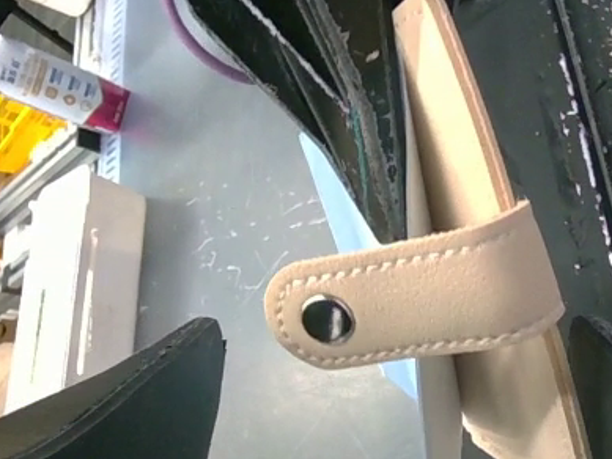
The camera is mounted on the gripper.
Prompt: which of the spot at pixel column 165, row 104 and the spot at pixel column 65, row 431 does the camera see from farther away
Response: spot at pixel column 165, row 104

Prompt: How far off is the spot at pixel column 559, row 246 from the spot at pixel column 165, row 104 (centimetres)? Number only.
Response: 44.7

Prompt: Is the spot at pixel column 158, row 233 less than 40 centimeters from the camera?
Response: no

